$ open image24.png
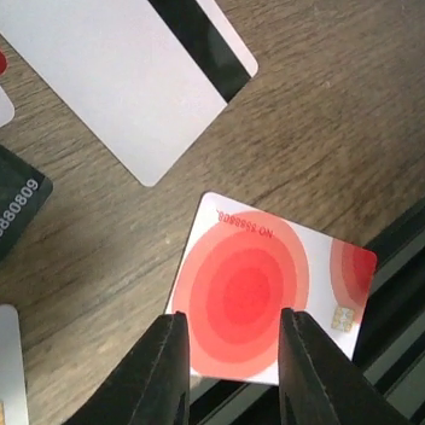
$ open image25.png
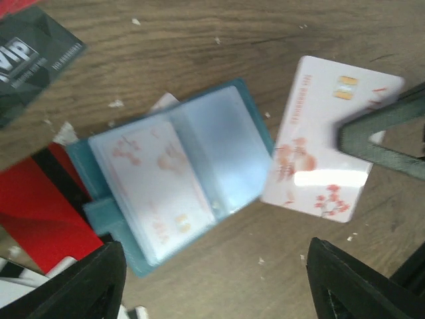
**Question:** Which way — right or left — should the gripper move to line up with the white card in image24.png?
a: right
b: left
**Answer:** b: left

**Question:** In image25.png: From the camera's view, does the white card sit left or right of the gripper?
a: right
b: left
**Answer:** a: right

